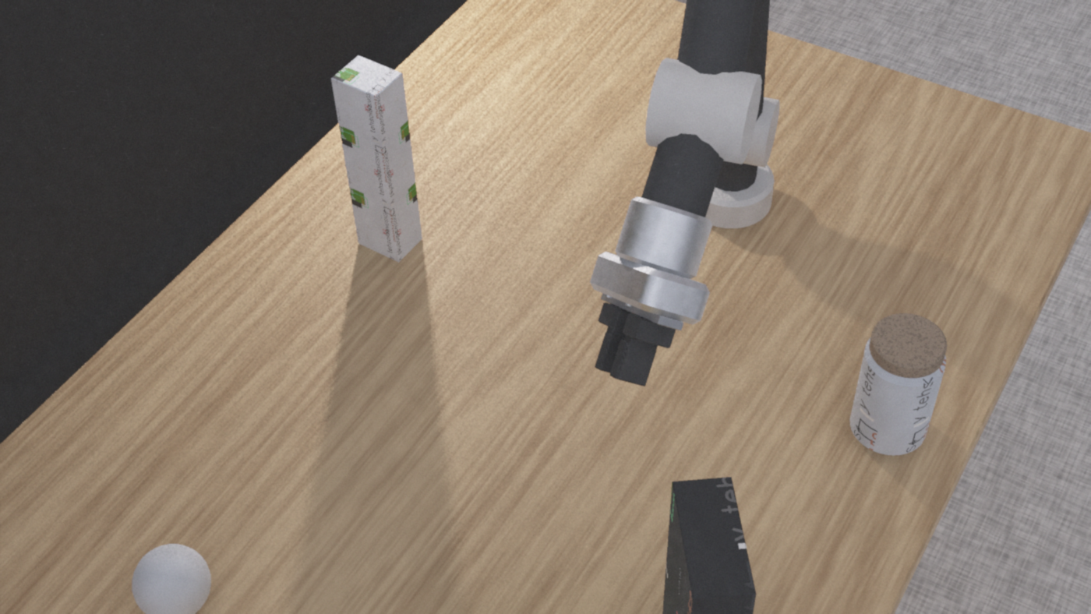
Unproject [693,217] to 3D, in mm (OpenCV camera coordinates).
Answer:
(100, -61, 966)

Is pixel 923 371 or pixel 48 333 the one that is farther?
pixel 48 333

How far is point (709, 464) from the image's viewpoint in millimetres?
1158

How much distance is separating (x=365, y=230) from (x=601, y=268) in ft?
1.216

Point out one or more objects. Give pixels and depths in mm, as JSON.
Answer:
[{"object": "ball", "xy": [171, 580], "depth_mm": 1033}]

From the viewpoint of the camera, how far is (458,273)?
1.311 meters

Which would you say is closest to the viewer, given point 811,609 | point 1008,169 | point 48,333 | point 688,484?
point 688,484

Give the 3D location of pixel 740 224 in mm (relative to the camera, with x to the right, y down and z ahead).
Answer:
(182, -77, 1334)

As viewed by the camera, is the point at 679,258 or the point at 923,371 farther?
the point at 923,371

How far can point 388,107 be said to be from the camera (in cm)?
120.2

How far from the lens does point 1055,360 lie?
2.178m

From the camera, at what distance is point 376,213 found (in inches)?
50.77

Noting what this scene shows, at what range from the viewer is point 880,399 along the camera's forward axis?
1.112 metres

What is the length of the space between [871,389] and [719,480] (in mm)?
233

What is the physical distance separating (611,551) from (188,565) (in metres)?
0.316

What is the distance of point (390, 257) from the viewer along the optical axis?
4.346 feet

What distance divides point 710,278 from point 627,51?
1.133 feet

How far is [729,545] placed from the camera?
0.899 meters
